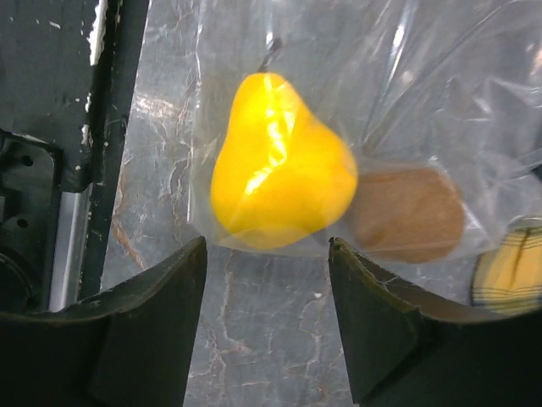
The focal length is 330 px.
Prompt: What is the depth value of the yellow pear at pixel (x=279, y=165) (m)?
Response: 0.144 metres or so.

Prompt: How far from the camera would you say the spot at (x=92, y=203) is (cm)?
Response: About 21.7 centimetres.

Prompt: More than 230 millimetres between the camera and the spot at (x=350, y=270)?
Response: No

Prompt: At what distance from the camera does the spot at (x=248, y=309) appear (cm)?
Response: I'd say 24.4 centimetres.

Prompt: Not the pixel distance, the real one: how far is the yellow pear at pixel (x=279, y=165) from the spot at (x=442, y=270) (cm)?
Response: Straight line: 17.4 centimetres.

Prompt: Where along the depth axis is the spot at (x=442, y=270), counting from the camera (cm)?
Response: Depth: 24.6 centimetres.

